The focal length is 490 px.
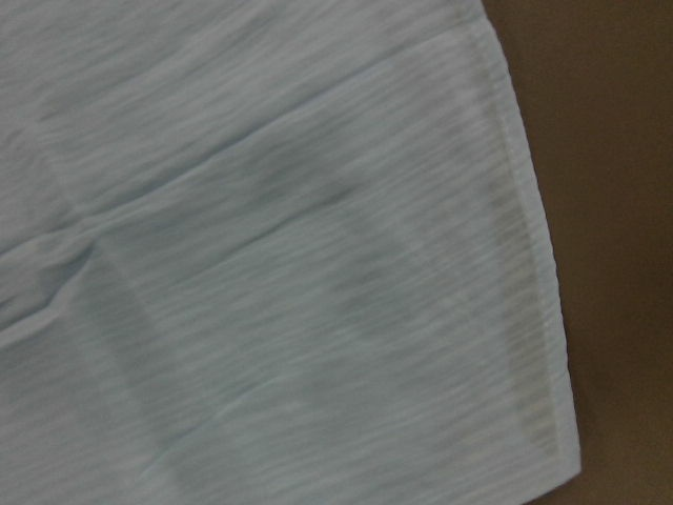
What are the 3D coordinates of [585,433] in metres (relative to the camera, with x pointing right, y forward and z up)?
(0.085, 0.166, -0.063)

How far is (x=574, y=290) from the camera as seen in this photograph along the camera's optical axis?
0.167 m

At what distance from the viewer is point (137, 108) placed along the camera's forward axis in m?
0.175

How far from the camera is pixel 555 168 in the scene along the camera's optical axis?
0.168 m

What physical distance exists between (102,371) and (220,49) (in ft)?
0.402

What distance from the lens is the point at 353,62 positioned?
0.557 ft

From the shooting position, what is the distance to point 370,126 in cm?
17.0

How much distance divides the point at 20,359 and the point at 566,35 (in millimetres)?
226

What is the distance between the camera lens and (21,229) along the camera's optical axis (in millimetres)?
177

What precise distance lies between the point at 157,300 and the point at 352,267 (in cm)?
7.1

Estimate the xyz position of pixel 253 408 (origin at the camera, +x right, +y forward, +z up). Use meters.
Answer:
(-0.030, 0.171, -0.056)

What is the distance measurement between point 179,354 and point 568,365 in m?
0.135

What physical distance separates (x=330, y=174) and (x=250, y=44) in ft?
0.178

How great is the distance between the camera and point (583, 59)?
168 mm

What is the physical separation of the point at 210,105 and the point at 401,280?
0.092m

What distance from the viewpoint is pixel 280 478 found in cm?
17.1

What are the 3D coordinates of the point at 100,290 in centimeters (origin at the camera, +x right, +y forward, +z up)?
(-8.5, 17.5, -1.4)

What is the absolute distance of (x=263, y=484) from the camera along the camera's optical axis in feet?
0.562
